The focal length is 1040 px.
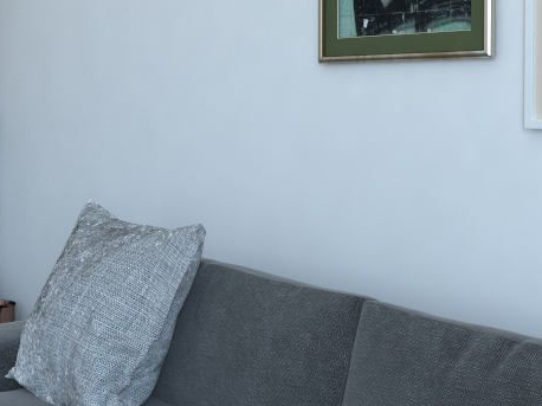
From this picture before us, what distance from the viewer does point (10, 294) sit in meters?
4.32

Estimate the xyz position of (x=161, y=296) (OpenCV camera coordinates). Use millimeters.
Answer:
(-254, 215, 2432)

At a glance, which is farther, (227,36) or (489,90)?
(227,36)

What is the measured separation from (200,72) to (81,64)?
758 millimetres

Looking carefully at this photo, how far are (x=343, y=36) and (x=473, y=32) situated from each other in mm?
428

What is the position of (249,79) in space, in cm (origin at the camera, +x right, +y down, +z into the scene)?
(-6, -35, 298)

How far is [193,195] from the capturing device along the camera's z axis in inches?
127

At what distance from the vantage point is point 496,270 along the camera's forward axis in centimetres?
235

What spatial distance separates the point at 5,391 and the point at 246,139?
96 cm

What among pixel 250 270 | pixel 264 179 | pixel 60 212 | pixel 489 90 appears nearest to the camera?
pixel 489 90

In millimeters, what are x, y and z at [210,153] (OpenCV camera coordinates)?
(-185, -151, 3153)

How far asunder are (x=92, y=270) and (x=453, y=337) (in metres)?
0.92

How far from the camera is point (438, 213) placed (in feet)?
8.09

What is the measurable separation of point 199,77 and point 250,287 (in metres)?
0.94

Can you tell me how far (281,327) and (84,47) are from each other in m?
1.77

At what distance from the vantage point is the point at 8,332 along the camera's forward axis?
2814 millimetres

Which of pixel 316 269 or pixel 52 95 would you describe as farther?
pixel 52 95

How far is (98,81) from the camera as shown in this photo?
3647 mm

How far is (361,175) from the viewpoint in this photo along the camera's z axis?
2.65 metres

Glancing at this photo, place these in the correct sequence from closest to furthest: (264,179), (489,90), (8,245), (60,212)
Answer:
(489,90), (264,179), (60,212), (8,245)

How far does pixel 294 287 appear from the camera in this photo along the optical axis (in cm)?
235

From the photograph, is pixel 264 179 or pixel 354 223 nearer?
pixel 354 223

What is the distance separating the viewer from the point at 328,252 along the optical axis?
2.77 meters
